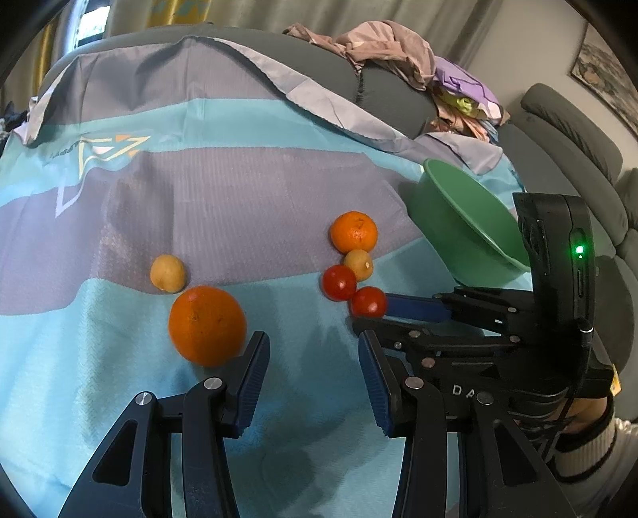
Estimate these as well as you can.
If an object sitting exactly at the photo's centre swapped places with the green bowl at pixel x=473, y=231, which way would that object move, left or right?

right

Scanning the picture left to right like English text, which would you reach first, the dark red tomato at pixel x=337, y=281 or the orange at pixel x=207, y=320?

the orange

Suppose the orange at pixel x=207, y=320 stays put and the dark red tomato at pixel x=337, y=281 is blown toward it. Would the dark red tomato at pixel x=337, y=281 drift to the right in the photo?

no

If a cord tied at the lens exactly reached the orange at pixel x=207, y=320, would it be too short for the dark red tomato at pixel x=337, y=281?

yes

